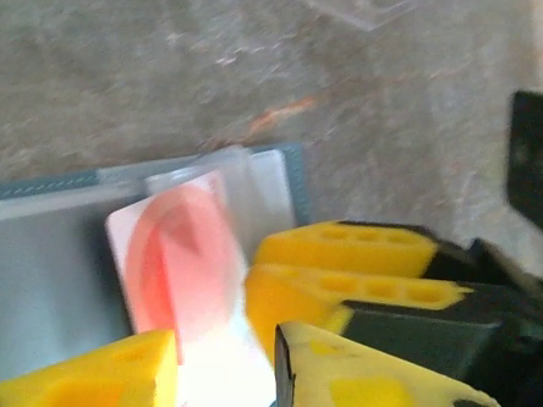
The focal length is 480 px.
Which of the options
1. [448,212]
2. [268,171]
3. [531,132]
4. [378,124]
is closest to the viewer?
[531,132]

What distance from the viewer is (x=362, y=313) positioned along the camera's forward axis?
0.429 ft

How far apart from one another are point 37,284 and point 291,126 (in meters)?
0.133

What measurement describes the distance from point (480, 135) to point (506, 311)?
33.5 centimetres

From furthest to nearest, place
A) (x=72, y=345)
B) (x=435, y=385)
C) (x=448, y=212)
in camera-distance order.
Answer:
(x=448, y=212) > (x=72, y=345) > (x=435, y=385)

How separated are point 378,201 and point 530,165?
0.413 ft

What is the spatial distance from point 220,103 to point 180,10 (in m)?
0.038

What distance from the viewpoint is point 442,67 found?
0.376 metres

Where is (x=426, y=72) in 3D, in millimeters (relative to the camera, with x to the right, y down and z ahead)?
(110, -94, 351)

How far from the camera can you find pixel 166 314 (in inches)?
5.54

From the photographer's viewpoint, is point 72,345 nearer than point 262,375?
Yes

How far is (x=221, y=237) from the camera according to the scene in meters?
0.164

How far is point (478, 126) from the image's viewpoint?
0.436m

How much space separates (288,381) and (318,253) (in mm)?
103

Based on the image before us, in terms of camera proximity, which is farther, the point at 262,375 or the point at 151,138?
the point at 262,375

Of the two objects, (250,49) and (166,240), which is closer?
(166,240)

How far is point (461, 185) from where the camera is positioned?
1.287ft

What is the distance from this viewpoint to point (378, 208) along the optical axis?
28.2 centimetres

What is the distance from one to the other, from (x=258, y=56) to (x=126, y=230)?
107 mm

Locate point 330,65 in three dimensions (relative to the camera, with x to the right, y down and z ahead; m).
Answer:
(0.031, -0.072, 0.251)

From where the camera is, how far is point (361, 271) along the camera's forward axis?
0.582ft

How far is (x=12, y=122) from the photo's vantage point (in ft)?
0.400

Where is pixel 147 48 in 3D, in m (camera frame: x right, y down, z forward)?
(-0.042, -0.053, 0.159)
